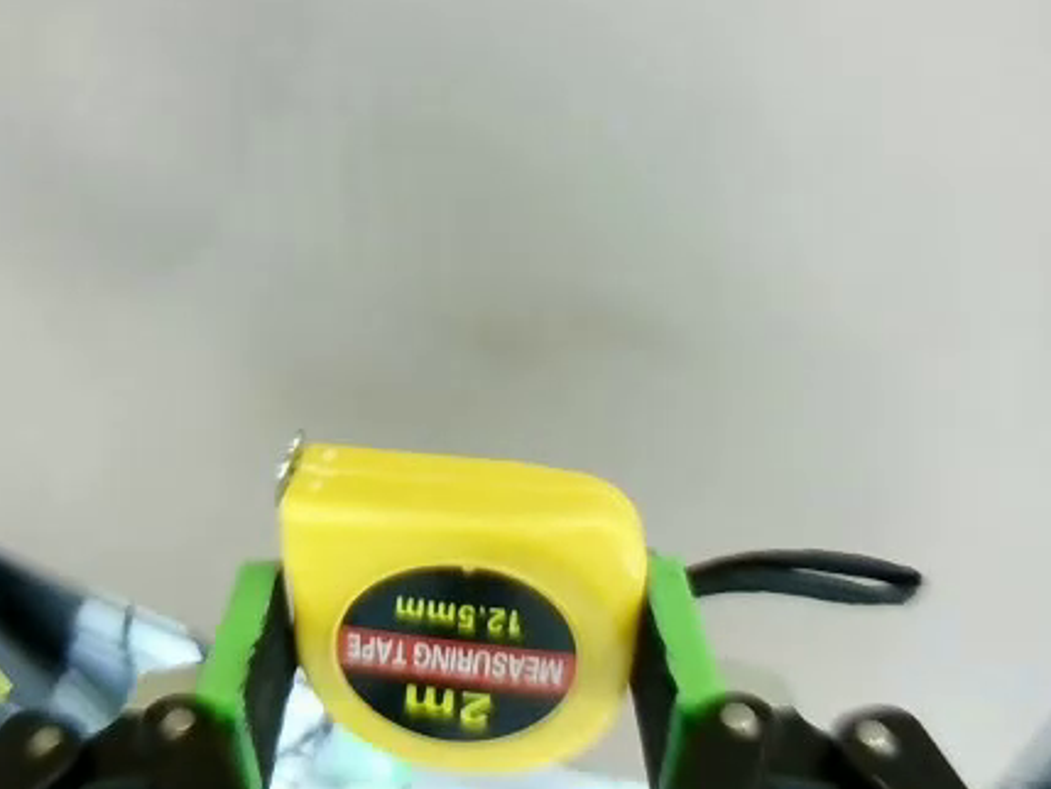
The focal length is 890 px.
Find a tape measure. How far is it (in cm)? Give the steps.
Location: (464, 591)
Opposite edges: (289, 597), (635, 631)
Span in pixels = sqrt((635 - 289)^2 + (631 - 597)^2) = 348 px
Actual span: about 5.4 cm
Depth = focal length * actual span / span in pixels = 890 * 5.4 / 348 = 13.8 cm
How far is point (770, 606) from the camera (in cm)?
32.5
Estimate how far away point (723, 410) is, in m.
0.297
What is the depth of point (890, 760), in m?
0.092
